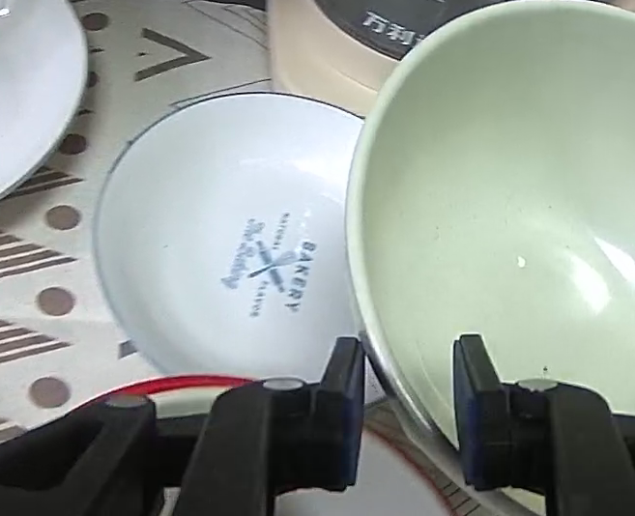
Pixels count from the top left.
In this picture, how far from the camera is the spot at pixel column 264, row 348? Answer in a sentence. The distance from the camera to the spot at pixel column 264, row 348 is 0.320 m.
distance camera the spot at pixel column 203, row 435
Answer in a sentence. The spot at pixel column 203, row 435 has a depth from the camera of 0.091 m.
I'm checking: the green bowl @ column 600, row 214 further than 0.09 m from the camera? Yep.
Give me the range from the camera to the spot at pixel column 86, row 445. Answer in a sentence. The spot at pixel column 86, row 445 is at a depth of 0.089 m.
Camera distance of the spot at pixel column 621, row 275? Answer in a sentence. The distance between the lens and the spot at pixel column 621, row 275 is 0.218 m.
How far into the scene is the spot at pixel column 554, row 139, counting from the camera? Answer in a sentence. Measured from the camera, the spot at pixel column 554, row 139 is 0.209 m away.
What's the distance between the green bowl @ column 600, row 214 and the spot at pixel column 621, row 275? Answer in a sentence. The segment joining the green bowl @ column 600, row 214 and the spot at pixel column 621, row 275 has a length of 0.022 m.
